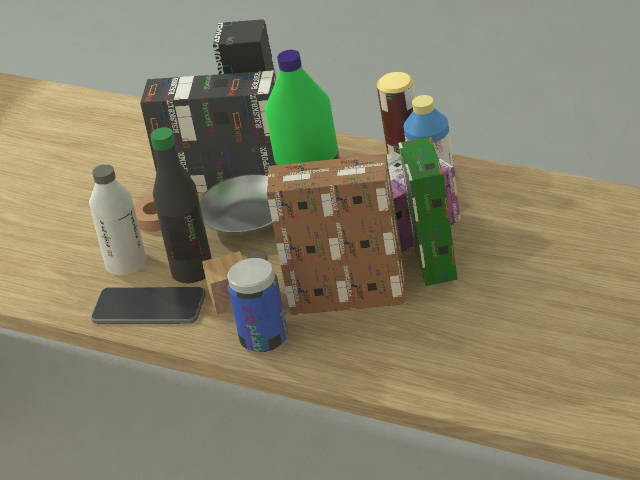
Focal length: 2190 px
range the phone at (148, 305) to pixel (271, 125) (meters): 0.3
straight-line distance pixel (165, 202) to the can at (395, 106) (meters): 0.4
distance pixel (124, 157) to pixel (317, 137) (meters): 0.5
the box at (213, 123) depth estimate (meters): 3.1
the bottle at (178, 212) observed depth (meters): 3.0
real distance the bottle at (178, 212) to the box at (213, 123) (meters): 0.2
